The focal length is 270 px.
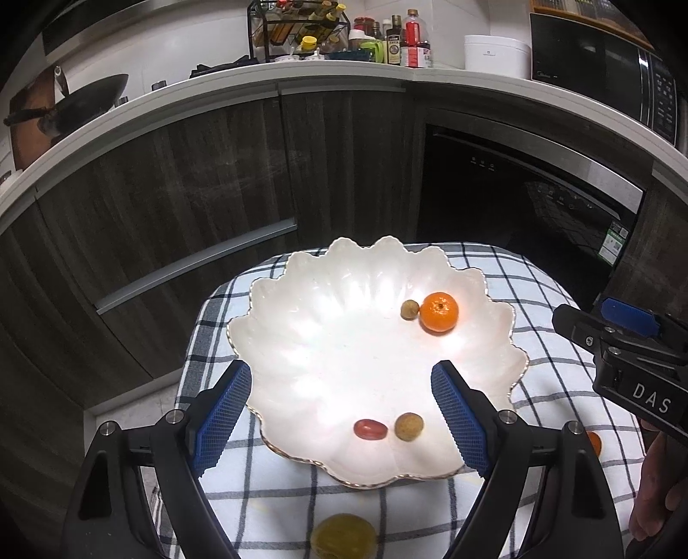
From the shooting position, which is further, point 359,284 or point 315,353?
point 359,284

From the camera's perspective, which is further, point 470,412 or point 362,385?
point 362,385

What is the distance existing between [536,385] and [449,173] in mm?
590

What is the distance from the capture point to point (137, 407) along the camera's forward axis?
680 millimetres

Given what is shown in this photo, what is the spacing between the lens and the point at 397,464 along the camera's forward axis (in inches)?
6.91

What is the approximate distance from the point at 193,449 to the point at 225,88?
565mm

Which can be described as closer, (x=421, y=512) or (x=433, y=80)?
(x=421, y=512)

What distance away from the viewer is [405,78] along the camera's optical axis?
50.7 centimetres

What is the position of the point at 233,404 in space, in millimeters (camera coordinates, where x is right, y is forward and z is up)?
(-42, 90, -43)

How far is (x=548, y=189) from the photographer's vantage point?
1.298ft

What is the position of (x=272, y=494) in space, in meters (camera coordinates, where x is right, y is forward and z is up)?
(-0.060, 0.177, -0.177)

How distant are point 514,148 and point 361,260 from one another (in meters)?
0.456

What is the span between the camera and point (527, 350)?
0.268m

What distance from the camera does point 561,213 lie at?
391mm

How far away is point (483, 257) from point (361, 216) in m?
0.428

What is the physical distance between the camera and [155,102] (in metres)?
0.295

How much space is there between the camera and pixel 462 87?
0.445 metres
